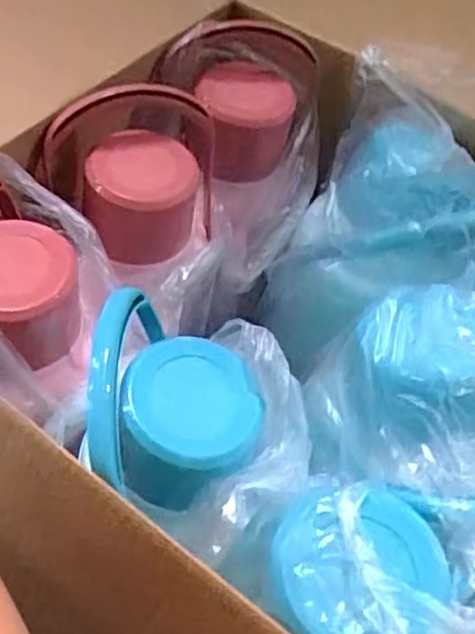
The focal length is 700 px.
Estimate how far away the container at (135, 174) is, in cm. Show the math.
Endpoints: (127, 83), (126, 265)
Physical size ≈ 16.5 cm
Size in the image = √((127 - 126)² + (265 - 83)²) = 182 px
Distance = focal length × physical size / size in the image = 700 × 16.5 / 182 = 63.5 cm
